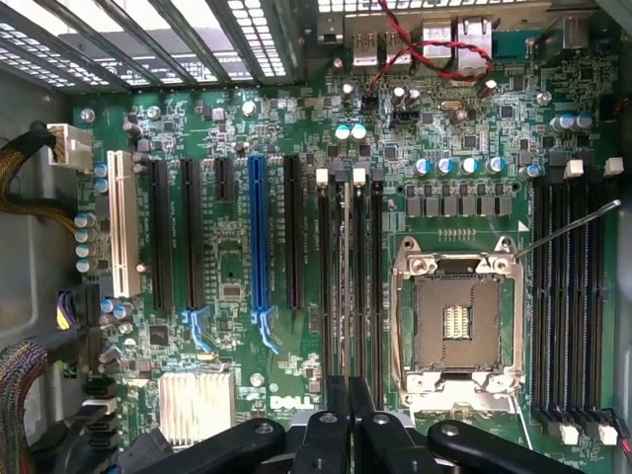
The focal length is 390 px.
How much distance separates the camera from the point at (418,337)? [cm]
about 23.3 cm
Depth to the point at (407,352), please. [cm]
about 23.4 cm
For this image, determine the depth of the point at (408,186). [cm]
about 22.9 cm
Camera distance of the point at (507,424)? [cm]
about 23.3 cm
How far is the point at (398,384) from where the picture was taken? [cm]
about 23.3 cm
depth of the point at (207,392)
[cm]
about 23.4 cm
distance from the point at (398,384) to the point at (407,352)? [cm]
about 2.0 cm
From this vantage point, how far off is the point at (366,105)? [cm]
about 21.7 cm
